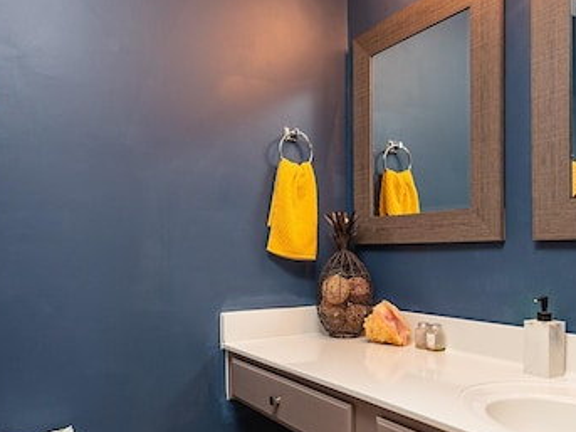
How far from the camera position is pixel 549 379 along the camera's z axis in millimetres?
1228

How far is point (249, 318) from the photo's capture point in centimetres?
181

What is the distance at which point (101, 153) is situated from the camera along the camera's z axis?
5.26 ft

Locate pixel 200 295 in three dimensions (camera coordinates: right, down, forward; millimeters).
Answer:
(-309, 281, 1728)

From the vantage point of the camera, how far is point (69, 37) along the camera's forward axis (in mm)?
1591

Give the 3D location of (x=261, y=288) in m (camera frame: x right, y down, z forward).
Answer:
(-0.10, 0.28, 1.86)

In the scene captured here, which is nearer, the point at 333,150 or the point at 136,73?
the point at 136,73

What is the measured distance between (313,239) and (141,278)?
667 millimetres

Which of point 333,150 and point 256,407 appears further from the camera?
point 333,150

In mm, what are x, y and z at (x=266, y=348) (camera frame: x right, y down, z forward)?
(-76, 454, 1656)

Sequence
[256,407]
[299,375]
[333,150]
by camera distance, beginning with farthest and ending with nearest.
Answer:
[333,150]
[256,407]
[299,375]

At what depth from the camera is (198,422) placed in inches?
66.6

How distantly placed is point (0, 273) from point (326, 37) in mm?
1490

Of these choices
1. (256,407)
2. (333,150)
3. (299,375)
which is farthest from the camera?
(333,150)

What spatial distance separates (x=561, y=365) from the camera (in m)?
1.24

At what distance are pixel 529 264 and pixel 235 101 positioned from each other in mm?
1126

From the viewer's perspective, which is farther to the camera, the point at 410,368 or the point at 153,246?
the point at 153,246

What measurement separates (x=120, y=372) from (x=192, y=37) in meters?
1.16

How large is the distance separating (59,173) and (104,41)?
457 mm

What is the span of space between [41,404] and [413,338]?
1202 mm

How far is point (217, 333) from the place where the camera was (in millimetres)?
1754

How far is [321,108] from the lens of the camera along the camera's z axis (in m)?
2.07

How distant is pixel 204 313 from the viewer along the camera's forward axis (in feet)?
5.68
